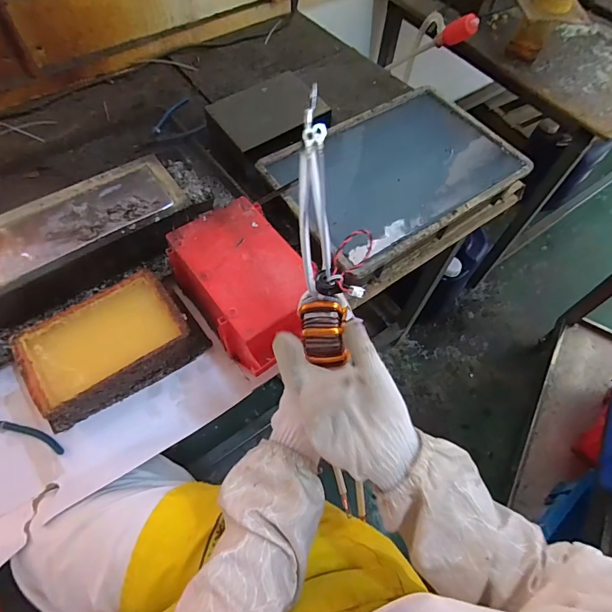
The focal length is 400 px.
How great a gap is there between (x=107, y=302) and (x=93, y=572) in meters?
0.33

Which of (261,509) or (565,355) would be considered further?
(565,355)

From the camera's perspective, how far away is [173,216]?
2.080 ft

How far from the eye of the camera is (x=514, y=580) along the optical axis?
0.33 meters

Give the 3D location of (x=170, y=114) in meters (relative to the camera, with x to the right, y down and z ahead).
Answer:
(-0.281, -0.397, 0.830)

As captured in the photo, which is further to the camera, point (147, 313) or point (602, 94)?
point (602, 94)

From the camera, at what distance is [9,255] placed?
0.57 metres

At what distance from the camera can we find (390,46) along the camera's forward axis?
135.3 cm

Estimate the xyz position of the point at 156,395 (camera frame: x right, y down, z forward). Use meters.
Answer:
(-0.211, 0.126, 0.564)

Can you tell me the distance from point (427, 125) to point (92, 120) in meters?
0.70

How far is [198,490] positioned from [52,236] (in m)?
0.42

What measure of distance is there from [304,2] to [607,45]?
2.806 feet

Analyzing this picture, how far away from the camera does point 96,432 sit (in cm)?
53.4

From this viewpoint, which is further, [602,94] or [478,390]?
[478,390]

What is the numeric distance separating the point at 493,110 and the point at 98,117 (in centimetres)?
199.7

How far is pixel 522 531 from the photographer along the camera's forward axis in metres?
0.35

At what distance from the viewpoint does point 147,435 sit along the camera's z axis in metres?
0.54

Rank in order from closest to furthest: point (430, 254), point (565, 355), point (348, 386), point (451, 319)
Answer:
1. point (348, 386)
2. point (430, 254)
3. point (565, 355)
4. point (451, 319)

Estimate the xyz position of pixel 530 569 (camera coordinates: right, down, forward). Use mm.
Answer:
(188, 221, 336)

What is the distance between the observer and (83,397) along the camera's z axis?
1.649 ft

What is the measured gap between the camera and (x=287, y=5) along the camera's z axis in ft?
3.44

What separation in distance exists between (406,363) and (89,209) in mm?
1131

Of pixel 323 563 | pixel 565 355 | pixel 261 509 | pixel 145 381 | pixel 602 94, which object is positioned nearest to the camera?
pixel 261 509
